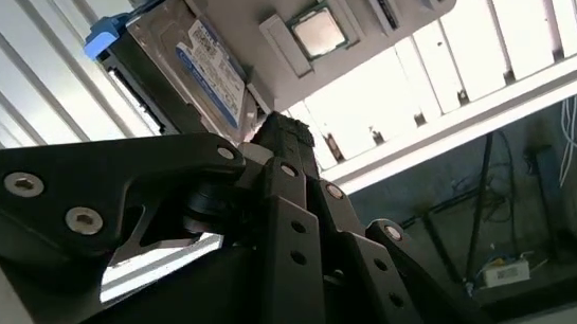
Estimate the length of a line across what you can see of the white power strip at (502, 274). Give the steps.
Physical size ≈ 15.9 cm
Edge pixels: (484, 278), (528, 269)
Apparent size = sqrt((528 - 484)^2 + (278 - 269)^2) = 45 px
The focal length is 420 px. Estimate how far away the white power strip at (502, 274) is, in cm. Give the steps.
Distance from the camera = focal length * physical size / apparent size = 420 * 15.9 / 45 = 148.4 cm
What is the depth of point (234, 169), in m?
0.113
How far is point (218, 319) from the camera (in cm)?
7.4
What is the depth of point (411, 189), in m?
1.385
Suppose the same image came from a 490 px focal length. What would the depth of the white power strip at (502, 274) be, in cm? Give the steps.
Distance from the camera = focal length * physical size / apparent size = 490 * 15.9 / 45 = 173.1 cm
